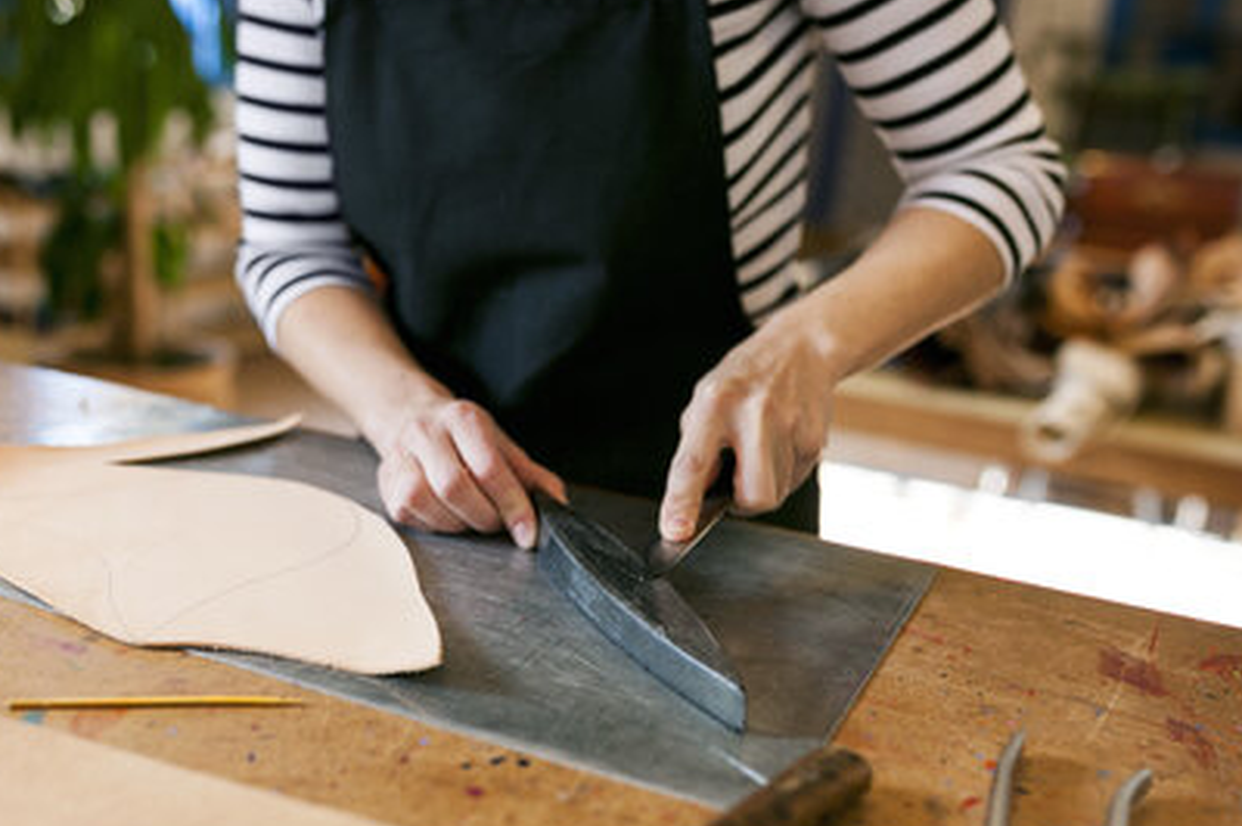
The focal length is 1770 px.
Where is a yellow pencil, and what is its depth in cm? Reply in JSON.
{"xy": [153, 703], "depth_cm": 71.0}
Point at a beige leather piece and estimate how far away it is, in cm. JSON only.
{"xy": [172, 548], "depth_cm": 83.8}
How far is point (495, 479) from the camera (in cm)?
87.4
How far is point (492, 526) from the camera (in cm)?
88.1
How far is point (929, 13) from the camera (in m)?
0.932
